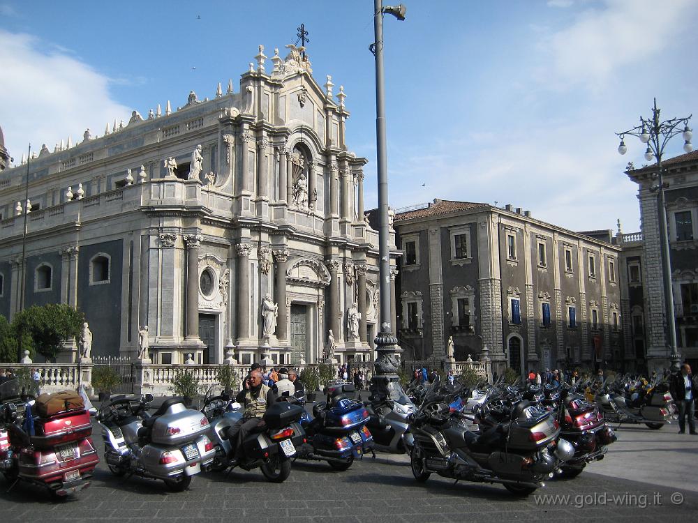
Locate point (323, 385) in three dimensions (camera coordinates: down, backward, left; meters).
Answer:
(5.45, -29.52, 1.11)

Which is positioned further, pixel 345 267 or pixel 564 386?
pixel 345 267

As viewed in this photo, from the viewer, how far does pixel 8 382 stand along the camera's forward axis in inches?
425

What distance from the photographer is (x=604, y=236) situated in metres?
60.2

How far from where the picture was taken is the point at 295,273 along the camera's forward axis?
35062 mm

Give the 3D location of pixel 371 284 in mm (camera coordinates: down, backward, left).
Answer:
(1403, -40469, -1361)

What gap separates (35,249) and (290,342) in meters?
14.1

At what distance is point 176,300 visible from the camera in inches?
1147

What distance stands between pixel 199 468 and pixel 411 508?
288 cm

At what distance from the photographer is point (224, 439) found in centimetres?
1005

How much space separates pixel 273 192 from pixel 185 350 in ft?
31.7

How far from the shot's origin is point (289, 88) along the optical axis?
118 ft

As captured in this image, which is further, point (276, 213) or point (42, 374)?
point (276, 213)

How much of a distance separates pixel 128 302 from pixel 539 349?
2722cm

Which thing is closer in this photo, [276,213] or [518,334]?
[276,213]

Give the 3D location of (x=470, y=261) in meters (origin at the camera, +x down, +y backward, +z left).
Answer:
(-0.02, -42.22, -7.62)

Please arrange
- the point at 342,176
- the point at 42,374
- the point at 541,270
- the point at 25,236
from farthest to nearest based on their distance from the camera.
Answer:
the point at 541,270 > the point at 342,176 > the point at 25,236 > the point at 42,374

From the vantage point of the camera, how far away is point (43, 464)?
837 cm

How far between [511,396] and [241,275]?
19548mm

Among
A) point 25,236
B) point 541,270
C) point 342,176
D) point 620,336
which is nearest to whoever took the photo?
point 25,236

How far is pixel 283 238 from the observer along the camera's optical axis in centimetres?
3347

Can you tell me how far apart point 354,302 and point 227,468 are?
1105 inches

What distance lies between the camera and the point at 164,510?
8.03 meters
